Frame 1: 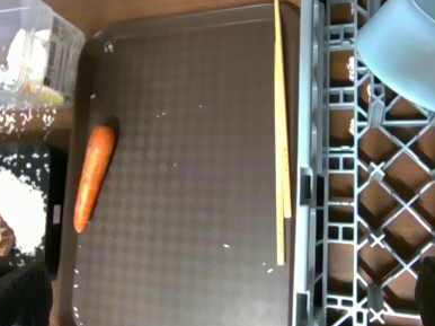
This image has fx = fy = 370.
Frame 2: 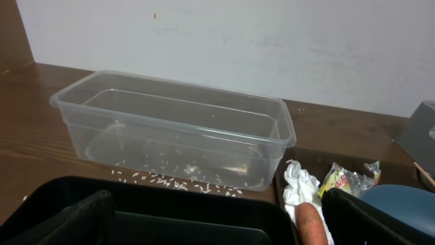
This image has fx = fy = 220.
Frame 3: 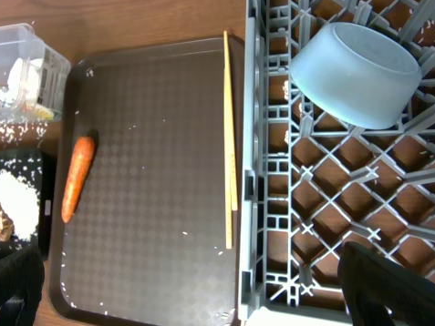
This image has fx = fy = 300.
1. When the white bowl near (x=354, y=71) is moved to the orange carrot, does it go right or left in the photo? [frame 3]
left
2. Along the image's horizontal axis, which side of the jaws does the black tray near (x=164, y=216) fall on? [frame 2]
left
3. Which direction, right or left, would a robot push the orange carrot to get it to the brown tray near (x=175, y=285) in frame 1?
right
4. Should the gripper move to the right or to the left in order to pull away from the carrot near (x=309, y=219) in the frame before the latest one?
left
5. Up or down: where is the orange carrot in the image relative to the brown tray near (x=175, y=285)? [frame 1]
up
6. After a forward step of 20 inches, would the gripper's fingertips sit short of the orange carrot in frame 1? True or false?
false
